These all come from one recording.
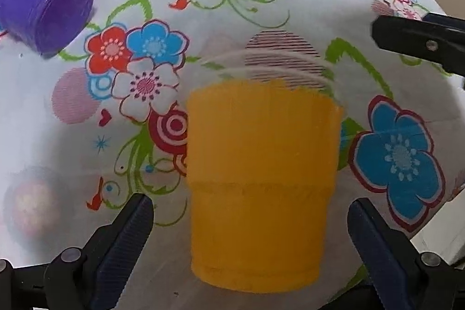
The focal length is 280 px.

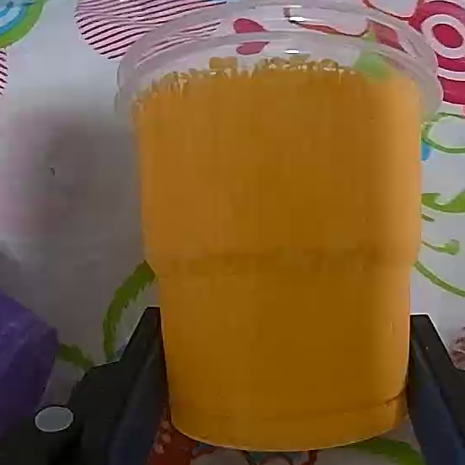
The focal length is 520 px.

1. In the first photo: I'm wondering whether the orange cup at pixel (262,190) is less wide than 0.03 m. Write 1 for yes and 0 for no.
0
